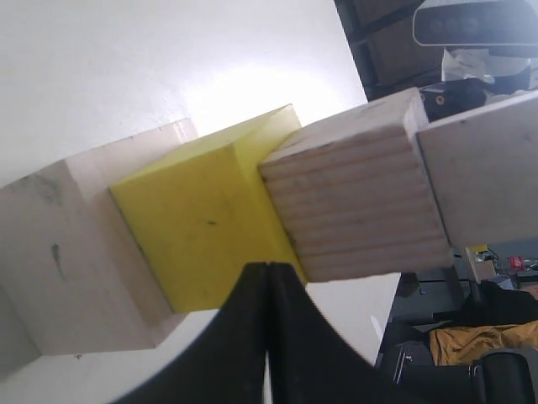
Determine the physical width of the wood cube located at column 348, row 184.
4.8cm.
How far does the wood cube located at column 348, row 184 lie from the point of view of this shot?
12.5cm.
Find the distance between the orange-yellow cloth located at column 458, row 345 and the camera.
133.9cm.
